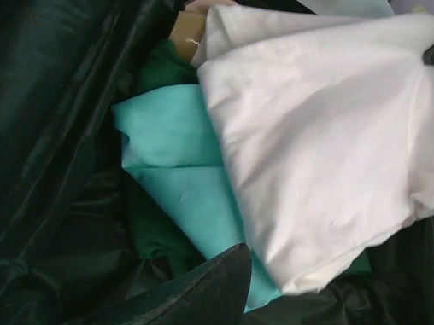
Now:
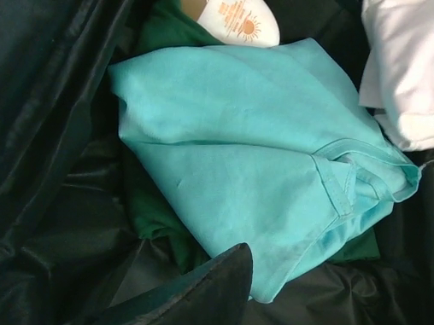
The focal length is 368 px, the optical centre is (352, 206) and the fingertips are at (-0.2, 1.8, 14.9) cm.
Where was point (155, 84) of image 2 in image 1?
[154, 119]
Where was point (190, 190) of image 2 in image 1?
[191, 203]
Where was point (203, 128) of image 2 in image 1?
[199, 154]
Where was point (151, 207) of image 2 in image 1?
[151, 230]
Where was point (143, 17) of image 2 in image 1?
[141, 62]
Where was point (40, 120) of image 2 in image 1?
[50, 154]
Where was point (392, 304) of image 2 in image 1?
[385, 315]
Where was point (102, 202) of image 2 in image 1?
[105, 228]
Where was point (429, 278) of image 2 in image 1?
[421, 289]
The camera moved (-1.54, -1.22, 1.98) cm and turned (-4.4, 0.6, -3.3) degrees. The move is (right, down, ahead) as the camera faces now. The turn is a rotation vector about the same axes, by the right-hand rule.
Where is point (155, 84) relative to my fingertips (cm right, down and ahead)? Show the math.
In image 1: (154, 119)
Lens distortion: small
With the camera's turn undone = (154, 119) rotated by (4.4, -0.6, 3.3) degrees = (151, 76)
Disparity in y = 76 - 84 = -8 px, too small to triangulate
Depth ≈ 25.2 cm
Right of the camera = (x - centre x) * depth / focal length = (155 - 352) * 25.2 / 368 = -13.5 cm
Down from the camera = (y - centre y) * depth / focal length = (84 - 206) * 25.2 / 368 = -8.4 cm
Offset = (right, down, depth) - fingertips = (-13.5, -8.4, 25.2) - (-0.2, 1.8, 14.9) = (-13.3, -10.2, 10.3) cm
Between the fingers? no
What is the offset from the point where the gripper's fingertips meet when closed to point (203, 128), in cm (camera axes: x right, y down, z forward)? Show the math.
In image 1: (199, 154)
Lens distortion: small, but the shift is too small to rely on once the turn is undone
Depth ≈ 27.5 cm
Right of the camera = (x - centre x) * depth / focal length = (203 - 352) * 27.5 / 368 = -11.1 cm
Down from the camera = (y - centre y) * depth / focal length = (128 - 206) * 27.5 / 368 = -5.8 cm
Offset = (right, down, depth) - fingertips = (-11.1, -5.8, 27.5) - (-0.2, 1.8, 14.9) = (-10.9, -7.6, 12.6) cm
Between the fingers? no
